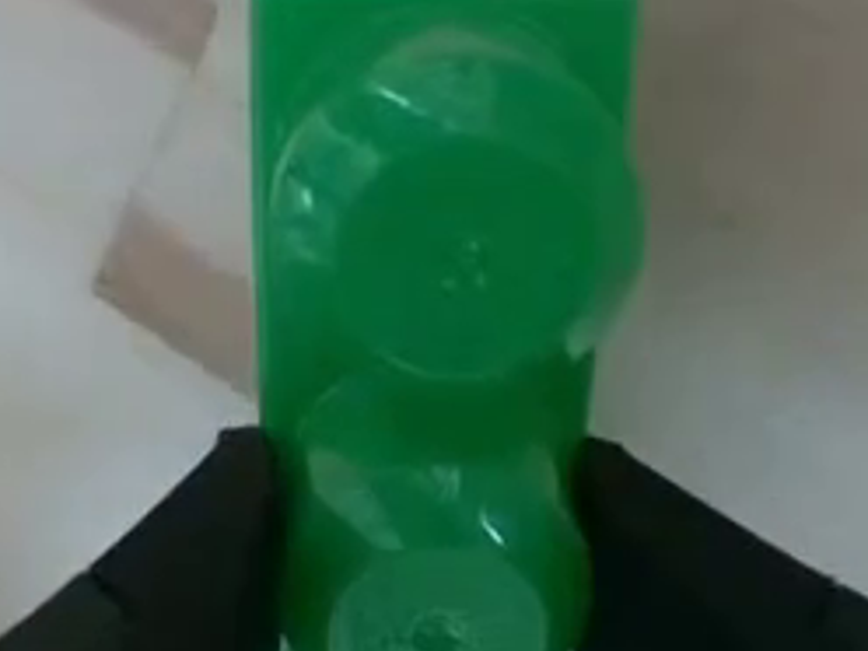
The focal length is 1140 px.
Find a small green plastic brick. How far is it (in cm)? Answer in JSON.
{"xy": [442, 71], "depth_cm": 8.1}
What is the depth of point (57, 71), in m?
0.14
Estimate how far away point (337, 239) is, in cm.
8.2
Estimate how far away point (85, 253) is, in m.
0.15
